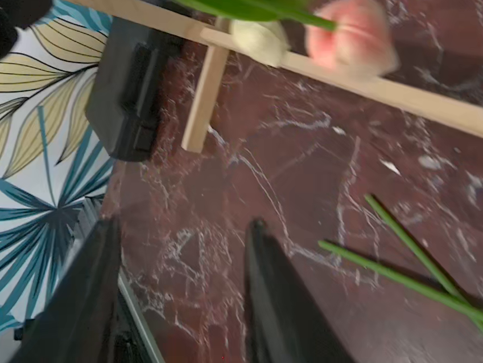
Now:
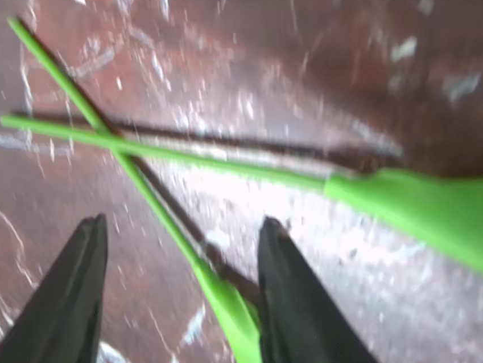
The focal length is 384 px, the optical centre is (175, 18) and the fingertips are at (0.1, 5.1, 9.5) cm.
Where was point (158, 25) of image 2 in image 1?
[464, 208]
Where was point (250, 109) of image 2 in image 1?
out of view
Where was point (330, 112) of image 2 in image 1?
out of view
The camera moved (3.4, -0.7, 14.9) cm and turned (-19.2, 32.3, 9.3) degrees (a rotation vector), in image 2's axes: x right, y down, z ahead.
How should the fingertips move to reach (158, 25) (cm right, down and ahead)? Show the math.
In image 1: (464, 208)
Lens distortion: small
With the camera's turn undone = (464, 208) rotated by (19.2, -32.3, -9.3) degrees = (206, 22)
Parallax in x = 206 - 158 = 48 px
Pixels from centre = 206 - 175 = 31 px
Depth = (focal length * move right - pixels from centre * move ahead) / parallax = (384 * 3.4 - 31 * 14.9) / 48 = (1305.6 - 461.9) / 48 = 843.7 / 48 = 17.6 cm
Right of the camera = (x - centre x) * depth / focal length = (158 - 175) * 17.6 / 384 = -0.8 cm
Down from the camera = (y - centre y) * depth / focal length = (25 - 18) * 17.6 / 384 = 0.3 cm
Offset = (right, down, depth) - fingertips = (-0.8, 0.3, 17.6) - (0.1, 5.1, 9.5) = (-0.9, -4.8, 8.1) cm
Between the fingers? no
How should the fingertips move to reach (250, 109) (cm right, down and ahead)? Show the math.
In image 1: out of view, so can't triangulate
Depth by eye ~ 15.3 cm
Right of the camera ~ 3.0 cm
Down from the camera ~ 3.3 cm
Offset = (right, down, depth) - fingertips = (3.0, 3.3, 15.3) - (0.1, 5.1, 9.5) = (2.9, -1.8, 5.8) cm
Between the fingers? no
